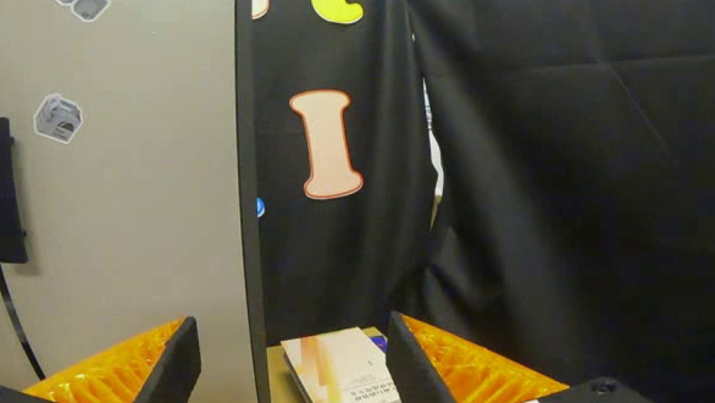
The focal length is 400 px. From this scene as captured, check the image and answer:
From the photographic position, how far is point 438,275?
3.719 feet

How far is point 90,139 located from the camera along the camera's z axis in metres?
0.264

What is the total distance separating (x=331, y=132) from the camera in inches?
38.27

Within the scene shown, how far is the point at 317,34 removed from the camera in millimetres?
944

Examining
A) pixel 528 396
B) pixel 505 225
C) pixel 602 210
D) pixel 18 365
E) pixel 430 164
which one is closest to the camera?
pixel 528 396

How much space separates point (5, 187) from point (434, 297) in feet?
3.625

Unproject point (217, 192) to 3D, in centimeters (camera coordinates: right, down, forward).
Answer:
(-12.8, -0.8, 34.1)

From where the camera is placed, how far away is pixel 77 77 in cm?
24.3

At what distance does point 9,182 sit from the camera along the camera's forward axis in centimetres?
20.9

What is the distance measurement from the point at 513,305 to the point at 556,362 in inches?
8.06

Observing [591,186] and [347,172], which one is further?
[347,172]

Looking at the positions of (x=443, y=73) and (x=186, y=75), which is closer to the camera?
(x=186, y=75)

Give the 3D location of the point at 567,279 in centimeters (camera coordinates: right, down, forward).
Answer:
(46.5, 20.1, 75.5)

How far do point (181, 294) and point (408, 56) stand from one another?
983 millimetres

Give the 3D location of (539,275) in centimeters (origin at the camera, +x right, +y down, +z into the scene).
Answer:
(42.0, 19.8, 81.3)

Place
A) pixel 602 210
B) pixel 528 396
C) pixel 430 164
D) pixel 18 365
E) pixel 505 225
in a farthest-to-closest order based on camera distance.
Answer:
pixel 430 164
pixel 505 225
pixel 602 210
pixel 18 365
pixel 528 396

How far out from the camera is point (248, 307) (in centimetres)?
38.7

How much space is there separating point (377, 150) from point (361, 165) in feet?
0.214

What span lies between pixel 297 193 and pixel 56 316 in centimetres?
68.5

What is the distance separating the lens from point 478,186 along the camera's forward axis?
3.099 ft

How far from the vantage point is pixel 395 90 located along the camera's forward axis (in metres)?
1.054

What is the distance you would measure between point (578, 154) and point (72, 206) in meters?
0.816

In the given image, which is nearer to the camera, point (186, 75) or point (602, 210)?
point (186, 75)
